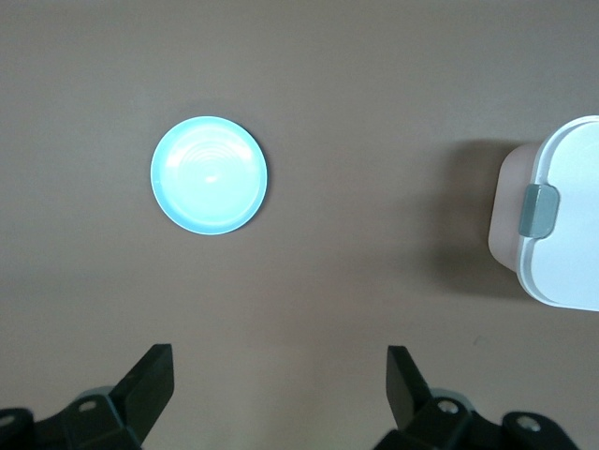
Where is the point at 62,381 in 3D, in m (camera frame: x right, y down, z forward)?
(-0.437, 0.276, 0.653)

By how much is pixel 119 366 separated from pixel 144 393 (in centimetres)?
62.0

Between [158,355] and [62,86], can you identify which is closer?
[158,355]

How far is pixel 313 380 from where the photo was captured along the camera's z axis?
0.644 metres

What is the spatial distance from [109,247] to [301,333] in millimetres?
359

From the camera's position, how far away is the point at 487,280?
610mm

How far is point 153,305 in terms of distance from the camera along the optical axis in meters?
0.627

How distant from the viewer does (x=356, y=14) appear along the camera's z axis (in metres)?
0.548

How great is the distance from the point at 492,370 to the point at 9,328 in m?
0.859

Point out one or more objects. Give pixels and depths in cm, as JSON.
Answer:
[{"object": "box", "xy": [562, 234], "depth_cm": 43.9}]

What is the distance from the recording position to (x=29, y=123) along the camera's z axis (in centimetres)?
58.3

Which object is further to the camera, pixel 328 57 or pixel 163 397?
pixel 328 57

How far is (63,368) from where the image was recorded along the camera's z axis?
65.0 cm

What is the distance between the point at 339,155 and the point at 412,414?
50.0cm

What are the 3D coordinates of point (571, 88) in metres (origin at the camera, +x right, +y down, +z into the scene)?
(0.418, -0.218, 0.560)

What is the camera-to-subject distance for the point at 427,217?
59.5 centimetres

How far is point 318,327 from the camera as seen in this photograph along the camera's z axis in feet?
2.061

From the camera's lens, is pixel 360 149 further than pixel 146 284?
No
